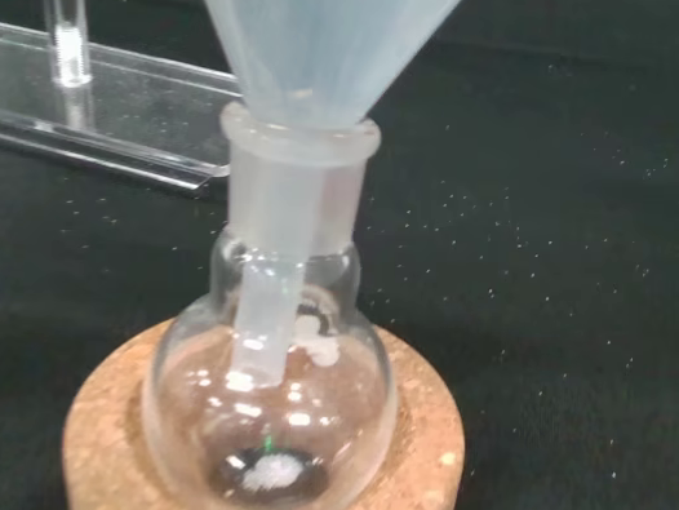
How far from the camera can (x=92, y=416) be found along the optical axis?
0.158 m

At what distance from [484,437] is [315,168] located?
107 mm

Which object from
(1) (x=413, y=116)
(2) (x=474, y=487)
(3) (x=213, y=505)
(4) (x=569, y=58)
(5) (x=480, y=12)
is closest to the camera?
(3) (x=213, y=505)

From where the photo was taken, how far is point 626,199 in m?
0.329

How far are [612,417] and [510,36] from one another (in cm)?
36.6

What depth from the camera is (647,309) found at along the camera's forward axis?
259mm

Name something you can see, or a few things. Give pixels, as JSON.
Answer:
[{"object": "funnel", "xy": [329, 18]}, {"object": "cork ring", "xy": [136, 496]}]

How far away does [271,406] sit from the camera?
0.139 m

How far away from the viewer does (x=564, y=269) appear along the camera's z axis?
0.912 ft

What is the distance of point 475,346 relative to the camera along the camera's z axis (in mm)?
236

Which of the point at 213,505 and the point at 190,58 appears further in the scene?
the point at 190,58

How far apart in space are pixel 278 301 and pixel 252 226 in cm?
1.4

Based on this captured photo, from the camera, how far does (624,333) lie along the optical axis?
0.247m

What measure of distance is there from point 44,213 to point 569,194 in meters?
0.206

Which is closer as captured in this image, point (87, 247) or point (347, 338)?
point (347, 338)

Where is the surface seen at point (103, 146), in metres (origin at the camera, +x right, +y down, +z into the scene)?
(-0.094, -0.043, 0.318)

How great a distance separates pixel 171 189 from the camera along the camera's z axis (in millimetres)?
307

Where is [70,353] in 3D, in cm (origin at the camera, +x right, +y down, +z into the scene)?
(-7.4, 2.7, 22.1)
